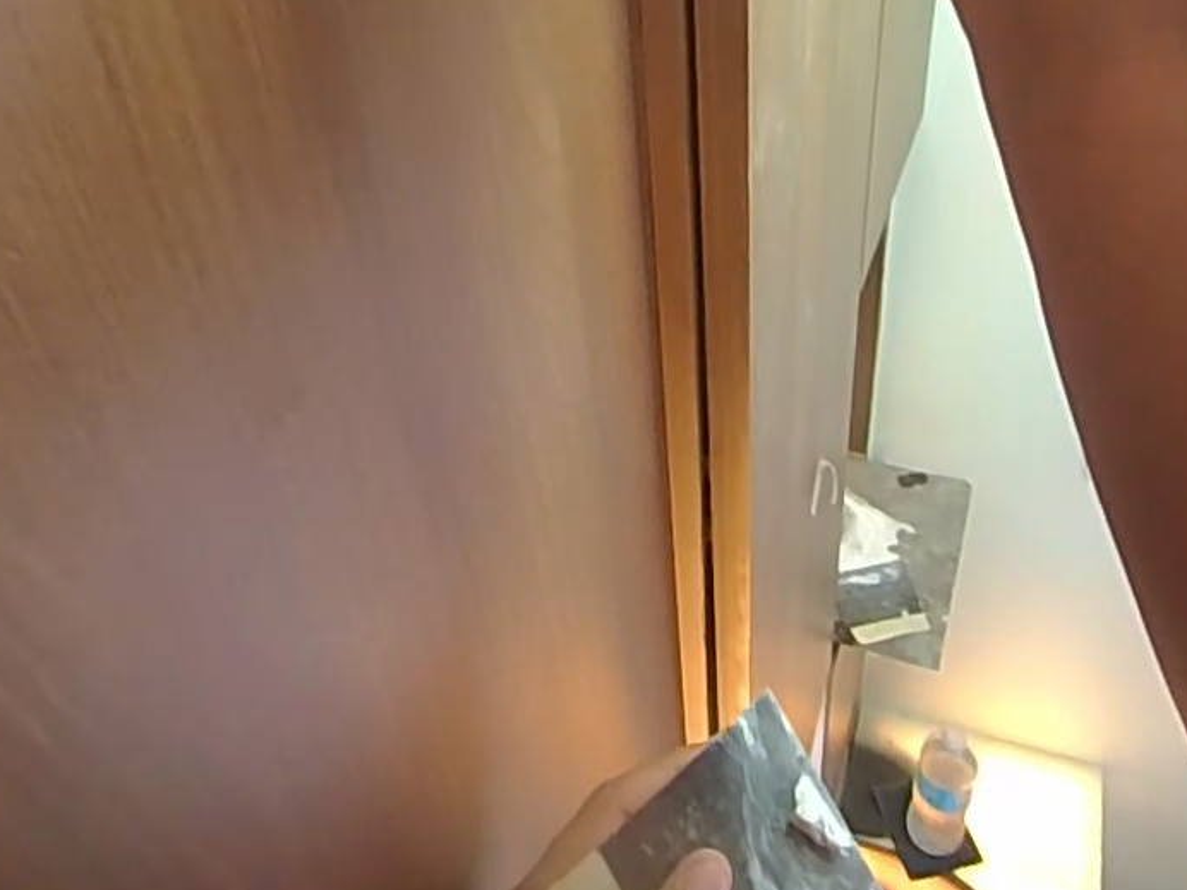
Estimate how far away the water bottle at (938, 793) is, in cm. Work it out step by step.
Edge pixels: (954, 730), (930, 856)
Actual size ≈ 18.6 cm
Size in pixels = √((954 − 930)² + (856 − 730)²) = 128 px
Focal length ≈ 1010 px
Distance from the camera = focal length × actual size ÷ size in pixels = 1010 × 18.6 ÷ 128 = 146.8 cm
